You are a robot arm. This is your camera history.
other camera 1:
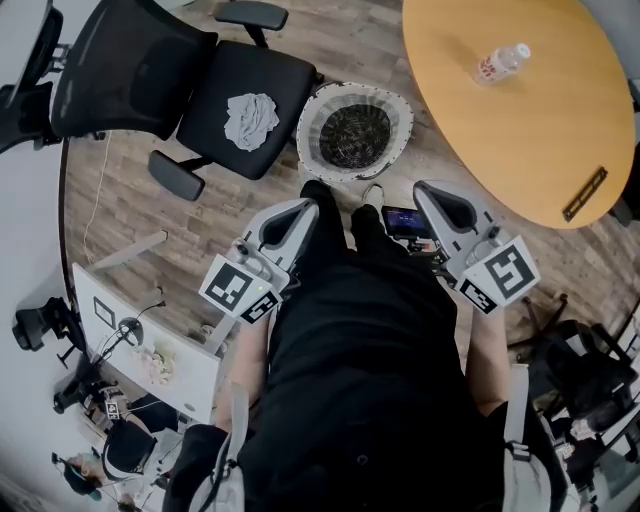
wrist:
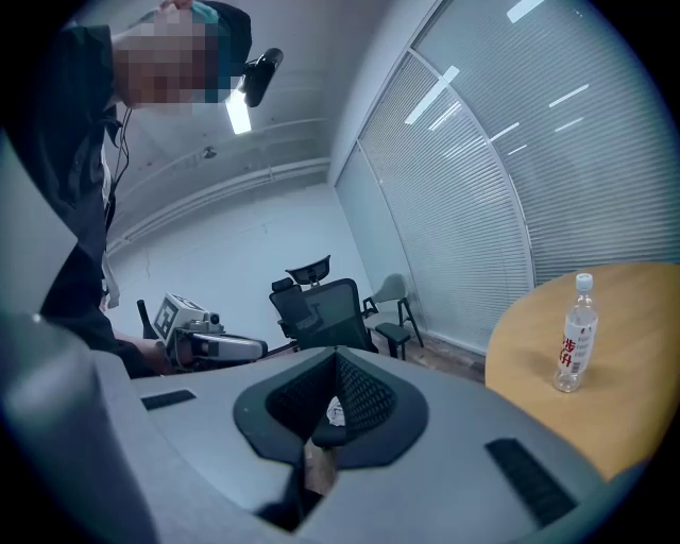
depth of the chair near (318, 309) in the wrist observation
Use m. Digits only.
1.04
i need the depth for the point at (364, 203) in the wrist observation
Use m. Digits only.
2.09
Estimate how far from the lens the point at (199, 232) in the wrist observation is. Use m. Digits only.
2.30
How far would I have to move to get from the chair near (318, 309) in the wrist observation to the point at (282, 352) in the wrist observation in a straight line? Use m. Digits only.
1.97
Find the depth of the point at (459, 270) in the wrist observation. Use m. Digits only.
1.10
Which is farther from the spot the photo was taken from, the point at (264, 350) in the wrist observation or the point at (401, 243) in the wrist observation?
point at (401, 243) in the wrist observation
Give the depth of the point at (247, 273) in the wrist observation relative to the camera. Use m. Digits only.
2.45
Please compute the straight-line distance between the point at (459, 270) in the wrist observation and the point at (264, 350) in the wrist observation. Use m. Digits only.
1.38
